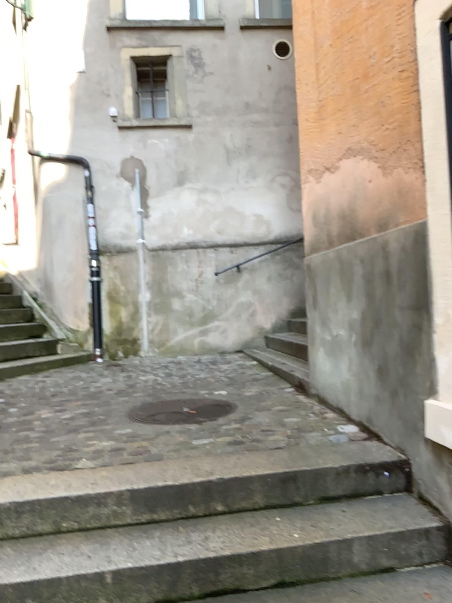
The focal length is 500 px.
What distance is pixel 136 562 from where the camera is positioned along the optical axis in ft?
5.77

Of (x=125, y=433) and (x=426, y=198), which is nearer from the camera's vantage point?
(x=426, y=198)

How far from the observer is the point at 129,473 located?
84.5 inches

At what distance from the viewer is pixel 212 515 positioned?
81.3 inches

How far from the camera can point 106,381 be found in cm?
438

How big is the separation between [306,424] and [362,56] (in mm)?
1907

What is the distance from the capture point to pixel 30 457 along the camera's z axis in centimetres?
242

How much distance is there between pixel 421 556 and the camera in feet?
6.28

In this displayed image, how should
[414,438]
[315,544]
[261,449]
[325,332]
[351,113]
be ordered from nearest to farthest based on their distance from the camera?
[315,544]
[414,438]
[261,449]
[351,113]
[325,332]

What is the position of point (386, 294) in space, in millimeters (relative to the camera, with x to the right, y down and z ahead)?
(739, -25, 2332)

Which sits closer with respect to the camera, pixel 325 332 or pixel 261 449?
pixel 261 449

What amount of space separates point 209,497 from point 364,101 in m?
1.98

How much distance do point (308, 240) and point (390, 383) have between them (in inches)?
50.4

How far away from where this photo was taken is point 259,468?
85.2 inches

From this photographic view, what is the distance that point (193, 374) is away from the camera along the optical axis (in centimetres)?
445

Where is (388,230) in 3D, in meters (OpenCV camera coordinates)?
(0.74, -0.31, 2.29)

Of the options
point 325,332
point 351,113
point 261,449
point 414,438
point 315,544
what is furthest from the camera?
point 325,332

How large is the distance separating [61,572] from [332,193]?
2323 millimetres

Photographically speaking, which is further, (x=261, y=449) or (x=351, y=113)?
(x=351, y=113)

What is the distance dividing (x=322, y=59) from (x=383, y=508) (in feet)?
8.00

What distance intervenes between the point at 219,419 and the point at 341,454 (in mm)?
859

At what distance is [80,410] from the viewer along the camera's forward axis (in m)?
3.36

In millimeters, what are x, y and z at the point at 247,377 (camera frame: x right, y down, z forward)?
(168, 640, 4168)
